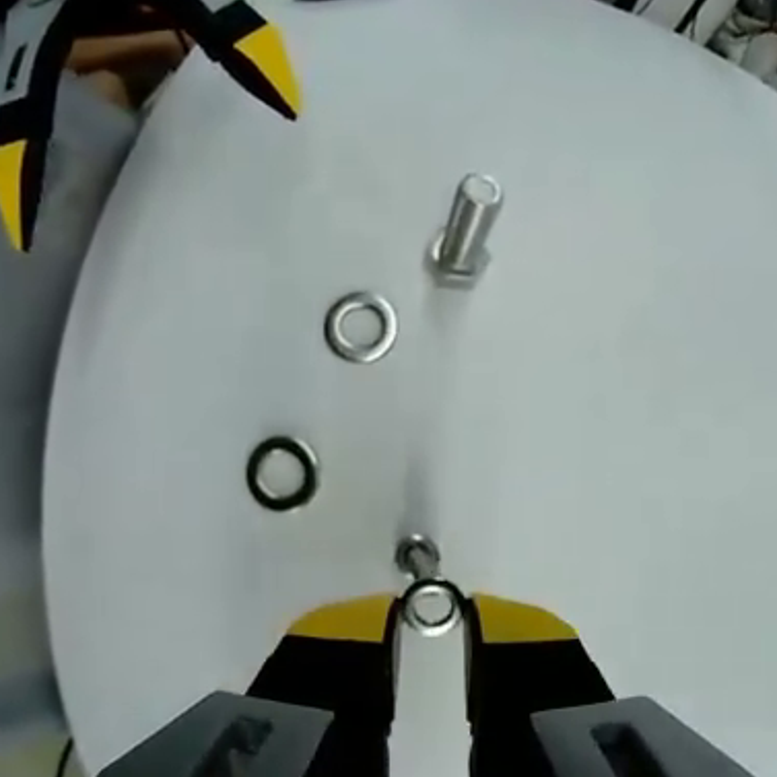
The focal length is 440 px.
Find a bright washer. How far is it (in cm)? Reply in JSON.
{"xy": [359, 330], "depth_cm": 21.5}
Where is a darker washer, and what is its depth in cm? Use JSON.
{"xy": [283, 475], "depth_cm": 20.1}
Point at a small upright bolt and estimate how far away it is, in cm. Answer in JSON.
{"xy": [415, 559], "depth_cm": 19.5}
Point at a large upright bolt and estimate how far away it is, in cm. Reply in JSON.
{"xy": [464, 227], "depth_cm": 17.9}
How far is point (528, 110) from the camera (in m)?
0.251
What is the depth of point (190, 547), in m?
0.192
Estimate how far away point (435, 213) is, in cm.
23.0
